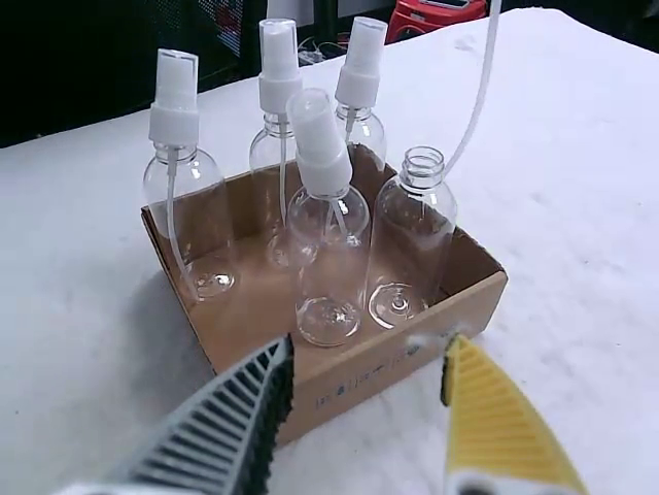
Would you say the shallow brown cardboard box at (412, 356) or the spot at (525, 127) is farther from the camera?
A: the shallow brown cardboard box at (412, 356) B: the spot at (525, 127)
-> B: the spot at (525, 127)
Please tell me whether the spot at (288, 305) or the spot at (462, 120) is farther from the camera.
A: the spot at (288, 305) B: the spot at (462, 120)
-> B: the spot at (462, 120)
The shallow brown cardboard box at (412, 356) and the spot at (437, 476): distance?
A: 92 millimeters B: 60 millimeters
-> B: 60 millimeters
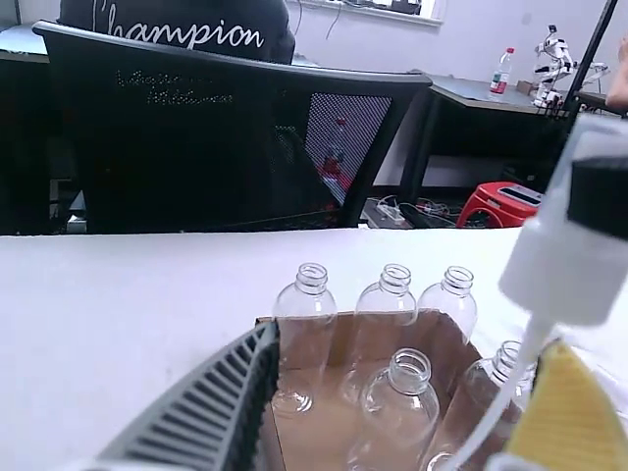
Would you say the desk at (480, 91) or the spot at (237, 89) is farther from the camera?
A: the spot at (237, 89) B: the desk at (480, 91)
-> B: the desk at (480, 91)
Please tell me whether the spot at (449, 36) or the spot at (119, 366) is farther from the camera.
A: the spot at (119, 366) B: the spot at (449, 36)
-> B: the spot at (449, 36)
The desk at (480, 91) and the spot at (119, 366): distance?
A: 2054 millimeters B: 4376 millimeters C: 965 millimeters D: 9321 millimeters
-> A: 2054 millimeters
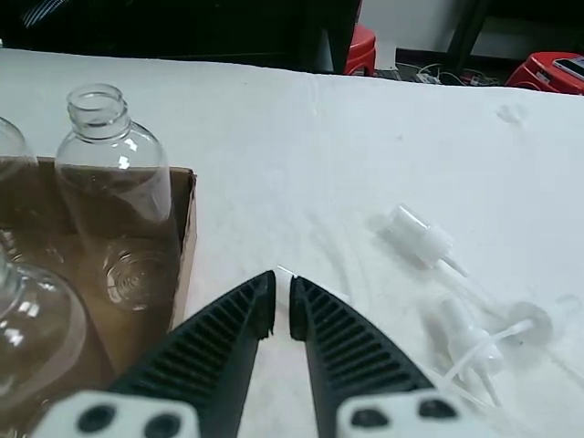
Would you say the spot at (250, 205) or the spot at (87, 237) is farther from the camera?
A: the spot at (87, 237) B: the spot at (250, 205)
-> B: the spot at (250, 205)
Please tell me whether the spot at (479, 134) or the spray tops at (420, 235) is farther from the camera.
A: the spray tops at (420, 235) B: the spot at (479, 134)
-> B: the spot at (479, 134)
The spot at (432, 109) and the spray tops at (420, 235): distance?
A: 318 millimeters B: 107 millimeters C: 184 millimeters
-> C: 184 millimeters
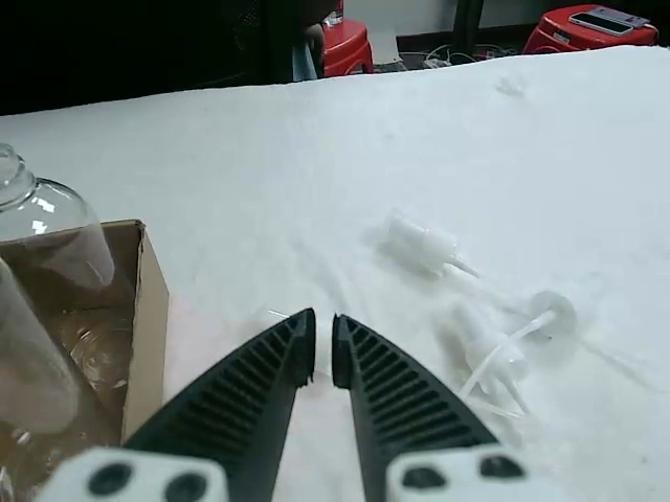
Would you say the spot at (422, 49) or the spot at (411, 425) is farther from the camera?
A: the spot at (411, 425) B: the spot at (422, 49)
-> B: the spot at (422, 49)
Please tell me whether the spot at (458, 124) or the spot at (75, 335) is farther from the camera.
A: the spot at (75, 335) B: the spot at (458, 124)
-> B: the spot at (458, 124)
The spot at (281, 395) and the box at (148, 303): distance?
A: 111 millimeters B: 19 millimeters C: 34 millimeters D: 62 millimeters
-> A: 111 millimeters
